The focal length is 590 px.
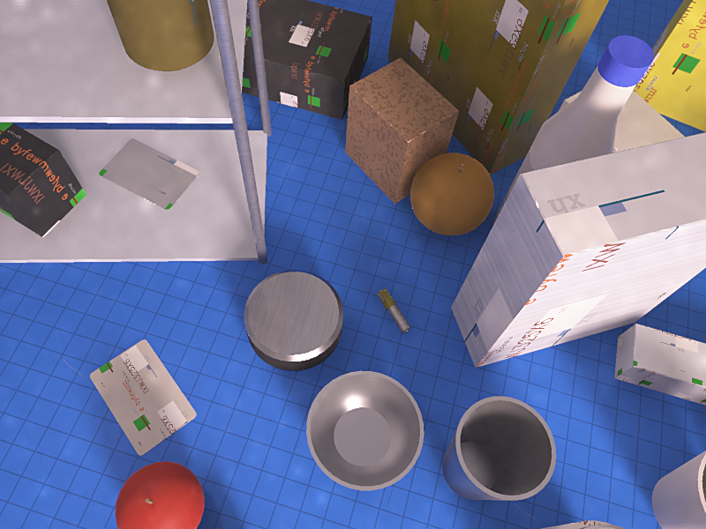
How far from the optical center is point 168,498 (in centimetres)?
40.7

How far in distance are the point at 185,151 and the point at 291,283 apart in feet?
0.67

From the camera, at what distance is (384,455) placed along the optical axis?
47.8 centimetres

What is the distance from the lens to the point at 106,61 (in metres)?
0.40

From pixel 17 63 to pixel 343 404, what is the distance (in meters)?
0.35

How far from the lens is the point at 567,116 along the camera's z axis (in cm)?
44.0

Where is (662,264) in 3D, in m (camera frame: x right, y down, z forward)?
(0.215, 0.000, 0.408)

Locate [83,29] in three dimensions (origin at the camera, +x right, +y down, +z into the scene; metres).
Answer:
(-0.190, -0.165, 0.412)

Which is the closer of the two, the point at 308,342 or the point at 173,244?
the point at 308,342

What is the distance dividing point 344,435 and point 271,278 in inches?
5.82

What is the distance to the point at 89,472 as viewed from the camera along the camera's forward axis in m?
0.46

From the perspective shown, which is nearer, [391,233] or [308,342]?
[308,342]

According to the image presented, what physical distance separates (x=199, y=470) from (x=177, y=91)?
292 mm

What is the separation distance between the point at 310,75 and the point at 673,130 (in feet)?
1.24

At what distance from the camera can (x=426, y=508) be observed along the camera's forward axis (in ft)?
1.53

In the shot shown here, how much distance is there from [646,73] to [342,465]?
1.725ft

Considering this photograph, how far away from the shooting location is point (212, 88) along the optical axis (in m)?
0.39

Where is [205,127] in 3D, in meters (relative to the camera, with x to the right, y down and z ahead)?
(-0.159, -0.147, 0.629)

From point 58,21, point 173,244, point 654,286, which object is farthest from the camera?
point 173,244

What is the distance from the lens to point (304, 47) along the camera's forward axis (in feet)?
2.00

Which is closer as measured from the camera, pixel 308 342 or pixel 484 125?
pixel 308 342

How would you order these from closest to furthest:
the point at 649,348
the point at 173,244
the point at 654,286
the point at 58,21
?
1. the point at 58,21
2. the point at 654,286
3. the point at 649,348
4. the point at 173,244

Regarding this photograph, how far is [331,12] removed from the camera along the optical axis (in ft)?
2.09
